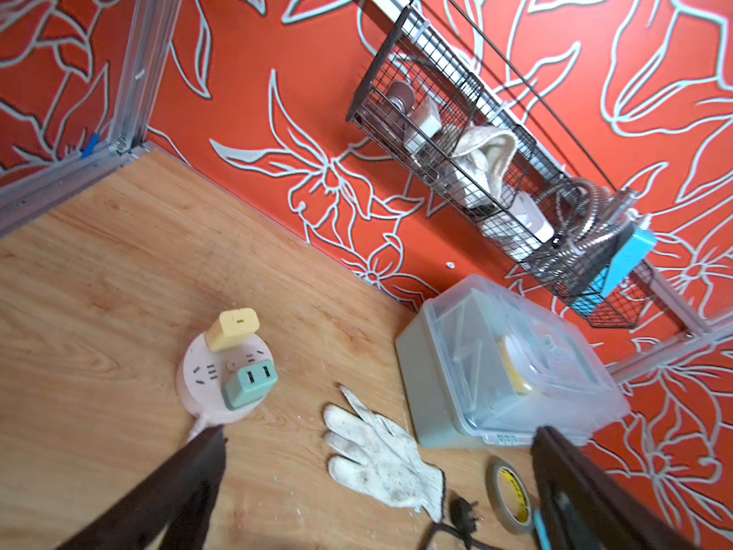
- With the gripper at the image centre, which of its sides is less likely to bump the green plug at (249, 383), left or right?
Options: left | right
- right
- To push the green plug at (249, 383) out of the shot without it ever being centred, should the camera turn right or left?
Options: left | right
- right
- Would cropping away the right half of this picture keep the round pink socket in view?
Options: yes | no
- yes
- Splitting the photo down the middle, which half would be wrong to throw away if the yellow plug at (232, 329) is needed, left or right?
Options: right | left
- left
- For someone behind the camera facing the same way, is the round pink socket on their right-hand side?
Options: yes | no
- no
